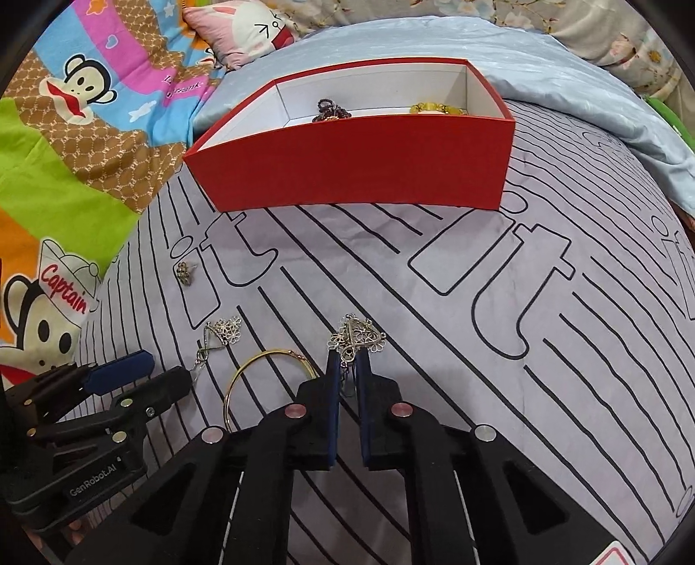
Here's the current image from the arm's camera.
How far off is the silver flower earring @ 222,335 from whoever took this picture? (Unit: centimeters) A rough figure will do. Digits only. -> 15
camera to the round flower brooch @ 185,273 distance pls
(Unit: centimeters) A rough figure will do. Digits only. -> 17
Tell me the distance from the viewpoint to the red box @ 361,170. (Unit: centimeters) A rough figure will do. Digits only. -> 15
